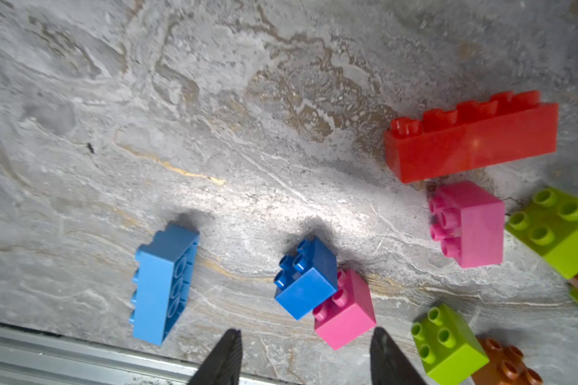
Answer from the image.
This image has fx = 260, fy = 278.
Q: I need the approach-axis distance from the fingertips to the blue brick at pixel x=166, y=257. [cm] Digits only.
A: 5.2
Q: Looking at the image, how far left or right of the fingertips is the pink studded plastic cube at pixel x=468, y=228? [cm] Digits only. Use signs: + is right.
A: +7.6
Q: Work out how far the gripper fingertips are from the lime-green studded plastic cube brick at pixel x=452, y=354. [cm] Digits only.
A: 10.5
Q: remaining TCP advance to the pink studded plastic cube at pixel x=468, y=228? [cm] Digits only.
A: 4.2
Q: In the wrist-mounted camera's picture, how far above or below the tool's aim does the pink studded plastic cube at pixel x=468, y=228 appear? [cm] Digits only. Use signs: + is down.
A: -2.1
